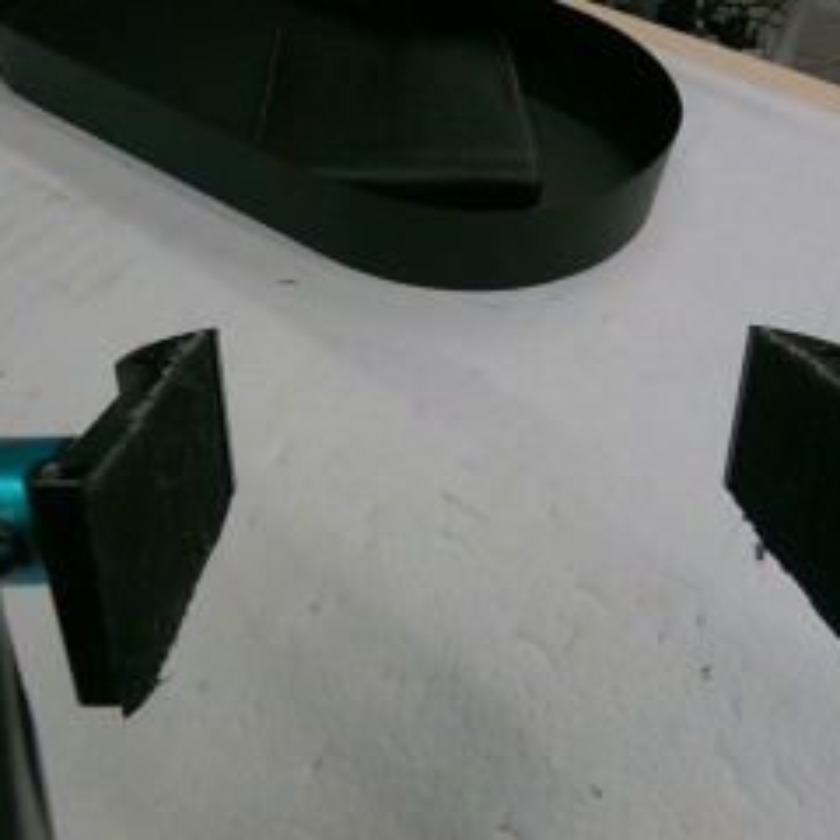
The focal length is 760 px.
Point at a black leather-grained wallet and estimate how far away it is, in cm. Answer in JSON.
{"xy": [390, 110], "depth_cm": 27.3}
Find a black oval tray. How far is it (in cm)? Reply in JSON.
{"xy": [145, 68], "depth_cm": 31.2}
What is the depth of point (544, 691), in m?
0.160
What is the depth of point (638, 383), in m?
0.218
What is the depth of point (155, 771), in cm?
14.5
